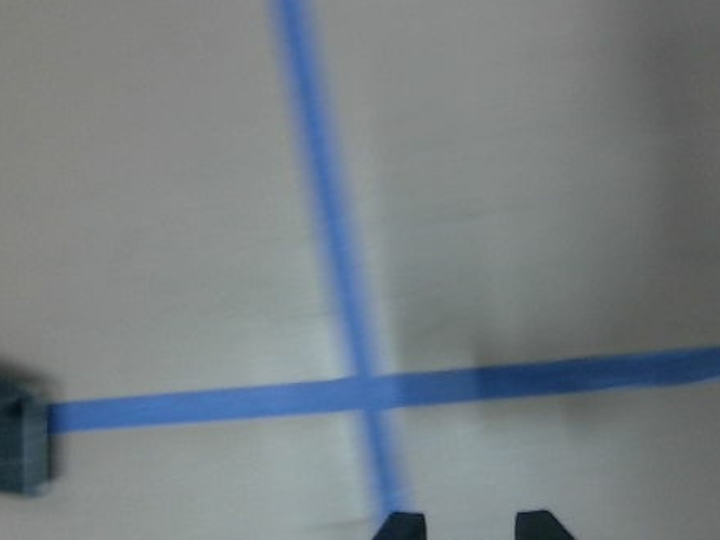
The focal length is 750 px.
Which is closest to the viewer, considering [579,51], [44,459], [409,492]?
[579,51]

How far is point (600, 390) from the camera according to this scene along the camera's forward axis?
0.669 feet

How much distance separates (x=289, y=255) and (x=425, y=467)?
0.241 ft

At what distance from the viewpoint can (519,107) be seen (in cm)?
20.3

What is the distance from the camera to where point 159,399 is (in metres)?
0.234

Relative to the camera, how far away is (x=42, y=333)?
241 millimetres

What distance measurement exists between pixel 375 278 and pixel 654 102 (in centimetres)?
9.0

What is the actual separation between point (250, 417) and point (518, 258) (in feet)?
0.305

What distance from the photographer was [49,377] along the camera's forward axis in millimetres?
242

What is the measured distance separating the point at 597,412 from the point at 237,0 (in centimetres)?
15.5

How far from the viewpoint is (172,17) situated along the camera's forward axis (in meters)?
0.225

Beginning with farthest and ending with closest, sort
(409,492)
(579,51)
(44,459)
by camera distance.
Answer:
(44,459), (409,492), (579,51)

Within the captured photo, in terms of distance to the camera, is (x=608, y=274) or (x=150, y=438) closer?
(x=608, y=274)

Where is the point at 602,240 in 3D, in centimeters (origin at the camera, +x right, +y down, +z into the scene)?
(6.6, -0.8, 20.1)

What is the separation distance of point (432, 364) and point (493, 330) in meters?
0.020

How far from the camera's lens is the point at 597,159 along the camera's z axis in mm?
199

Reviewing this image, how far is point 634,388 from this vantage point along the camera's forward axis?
0.202 m

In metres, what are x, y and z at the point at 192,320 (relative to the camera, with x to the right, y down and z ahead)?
(-0.050, 0.015, 0.230)

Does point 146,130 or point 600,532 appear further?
point 146,130

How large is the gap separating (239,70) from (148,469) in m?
0.124

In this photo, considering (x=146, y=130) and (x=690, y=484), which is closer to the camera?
(x=690, y=484)

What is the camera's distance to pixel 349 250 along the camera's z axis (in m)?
0.217

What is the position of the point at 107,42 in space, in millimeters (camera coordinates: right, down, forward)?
(-75, -68, 230)
